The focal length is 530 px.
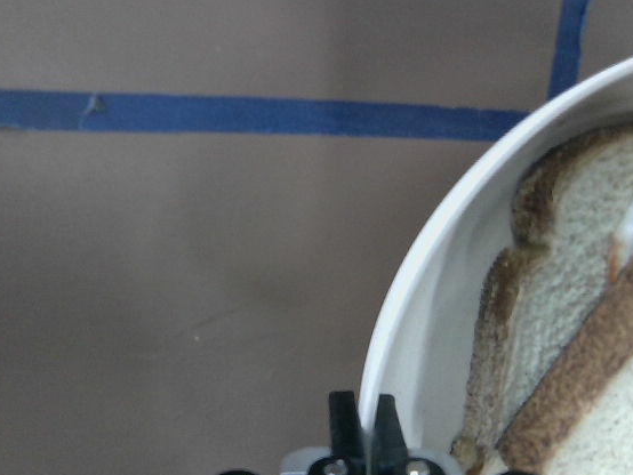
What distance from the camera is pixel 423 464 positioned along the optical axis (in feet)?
0.376

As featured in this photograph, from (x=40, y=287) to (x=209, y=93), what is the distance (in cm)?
7.2

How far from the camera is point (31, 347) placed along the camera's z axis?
6.06 inches

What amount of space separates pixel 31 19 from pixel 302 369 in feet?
0.412

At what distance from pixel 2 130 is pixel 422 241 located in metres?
0.113

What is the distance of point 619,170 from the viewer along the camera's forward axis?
149 millimetres

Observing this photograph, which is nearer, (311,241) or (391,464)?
(391,464)

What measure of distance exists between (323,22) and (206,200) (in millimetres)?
59

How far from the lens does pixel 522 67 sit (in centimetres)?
16.1

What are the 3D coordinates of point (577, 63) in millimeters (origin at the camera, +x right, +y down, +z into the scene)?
(81, -54, 165)

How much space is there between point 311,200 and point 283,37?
0.046m

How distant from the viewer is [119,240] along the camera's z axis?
150 millimetres

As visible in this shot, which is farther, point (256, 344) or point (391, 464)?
point (256, 344)

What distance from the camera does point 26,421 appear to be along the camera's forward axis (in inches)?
6.31

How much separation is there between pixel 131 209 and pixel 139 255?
0.014 meters

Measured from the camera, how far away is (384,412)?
0.142 metres

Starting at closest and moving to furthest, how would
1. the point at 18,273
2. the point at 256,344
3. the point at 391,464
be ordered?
the point at 391,464 → the point at 18,273 → the point at 256,344

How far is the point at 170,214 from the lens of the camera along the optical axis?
15.1cm

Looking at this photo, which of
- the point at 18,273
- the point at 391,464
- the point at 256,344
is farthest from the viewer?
the point at 256,344

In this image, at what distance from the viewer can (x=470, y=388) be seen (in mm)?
164

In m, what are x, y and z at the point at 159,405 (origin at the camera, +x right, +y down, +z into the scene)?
(-0.050, 0.054, 0.168)

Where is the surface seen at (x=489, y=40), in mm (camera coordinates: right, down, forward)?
(51, -58, 156)

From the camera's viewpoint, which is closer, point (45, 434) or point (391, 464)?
point (391, 464)
